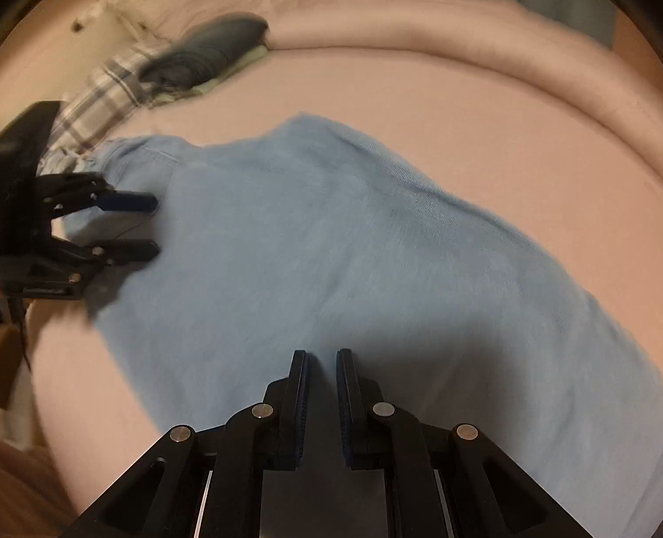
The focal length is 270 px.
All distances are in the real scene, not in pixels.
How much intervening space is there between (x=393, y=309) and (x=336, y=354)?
1.28 inches

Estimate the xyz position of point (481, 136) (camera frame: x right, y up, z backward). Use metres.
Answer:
(0.124, 0.111, -0.182)

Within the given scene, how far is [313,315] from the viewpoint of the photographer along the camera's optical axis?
4.82 inches

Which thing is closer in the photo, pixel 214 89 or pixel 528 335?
pixel 528 335

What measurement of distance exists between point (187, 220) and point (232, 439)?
15.0cm

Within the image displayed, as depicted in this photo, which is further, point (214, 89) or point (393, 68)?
point (214, 89)

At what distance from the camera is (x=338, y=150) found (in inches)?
6.97

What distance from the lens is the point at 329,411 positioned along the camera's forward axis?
3.88 inches

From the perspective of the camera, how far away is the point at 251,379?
0.11 meters

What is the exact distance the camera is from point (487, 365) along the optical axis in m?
0.10

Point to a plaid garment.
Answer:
(102,97)

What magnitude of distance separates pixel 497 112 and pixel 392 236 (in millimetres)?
212

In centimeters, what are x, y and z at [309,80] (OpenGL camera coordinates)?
(-2.7, 25.3, -30.0)

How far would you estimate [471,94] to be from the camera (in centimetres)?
23.2

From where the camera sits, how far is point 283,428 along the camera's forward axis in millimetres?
67

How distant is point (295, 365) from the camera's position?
0.10 meters

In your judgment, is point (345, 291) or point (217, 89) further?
point (217, 89)

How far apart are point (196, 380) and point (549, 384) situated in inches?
6.65
